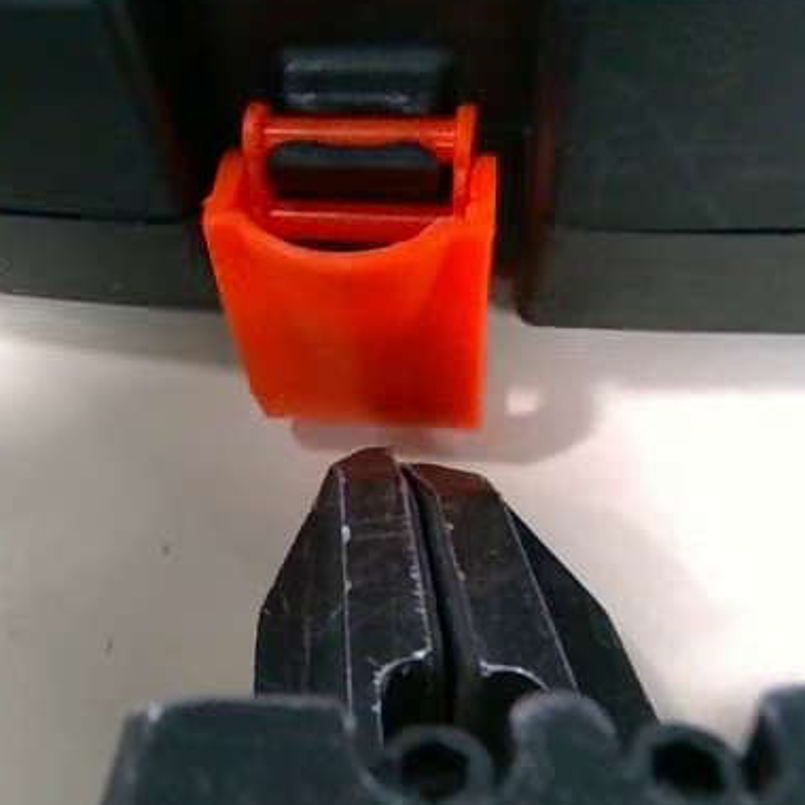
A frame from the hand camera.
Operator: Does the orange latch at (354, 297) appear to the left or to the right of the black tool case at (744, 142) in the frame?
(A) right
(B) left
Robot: B
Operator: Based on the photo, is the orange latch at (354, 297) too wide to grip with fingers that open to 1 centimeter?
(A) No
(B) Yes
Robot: B
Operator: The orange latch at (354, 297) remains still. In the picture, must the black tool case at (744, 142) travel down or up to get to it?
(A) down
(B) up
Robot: A
